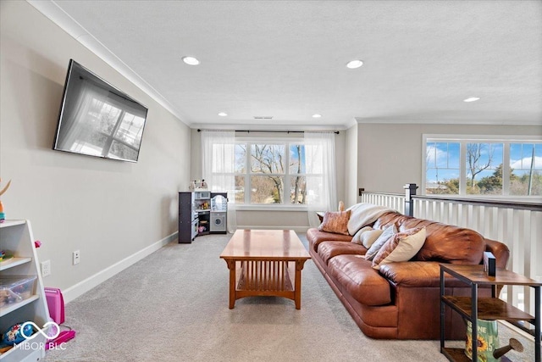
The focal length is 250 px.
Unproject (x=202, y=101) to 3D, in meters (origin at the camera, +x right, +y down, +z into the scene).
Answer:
(-1.11, -1.30, 4.11)

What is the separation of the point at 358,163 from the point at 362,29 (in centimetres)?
323

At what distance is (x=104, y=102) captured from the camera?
2.46m

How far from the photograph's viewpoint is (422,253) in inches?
80.8

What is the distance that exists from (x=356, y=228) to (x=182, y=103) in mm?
3380

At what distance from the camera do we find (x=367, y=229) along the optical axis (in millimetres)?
3127

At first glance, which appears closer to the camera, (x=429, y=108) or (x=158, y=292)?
(x=158, y=292)

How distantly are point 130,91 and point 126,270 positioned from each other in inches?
88.9

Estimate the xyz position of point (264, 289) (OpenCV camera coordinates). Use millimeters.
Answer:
(-57, 980, 2277)

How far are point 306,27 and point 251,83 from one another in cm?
131

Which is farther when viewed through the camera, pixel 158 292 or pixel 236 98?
pixel 236 98

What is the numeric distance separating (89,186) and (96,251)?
0.69m

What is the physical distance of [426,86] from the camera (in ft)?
11.3

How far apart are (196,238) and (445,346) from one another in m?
4.15

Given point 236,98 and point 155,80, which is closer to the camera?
point 155,80

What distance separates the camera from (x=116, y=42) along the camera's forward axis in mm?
2428

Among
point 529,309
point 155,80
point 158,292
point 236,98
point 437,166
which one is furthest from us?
point 437,166

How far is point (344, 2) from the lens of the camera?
6.11 ft

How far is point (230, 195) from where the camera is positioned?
5699 mm

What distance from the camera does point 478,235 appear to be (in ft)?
6.32

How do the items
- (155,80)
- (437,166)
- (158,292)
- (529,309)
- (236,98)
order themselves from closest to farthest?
(529,309)
(158,292)
(155,80)
(236,98)
(437,166)

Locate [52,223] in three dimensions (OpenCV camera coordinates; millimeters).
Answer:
(-1825, 353, 2100)

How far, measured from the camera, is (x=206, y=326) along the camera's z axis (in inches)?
77.0
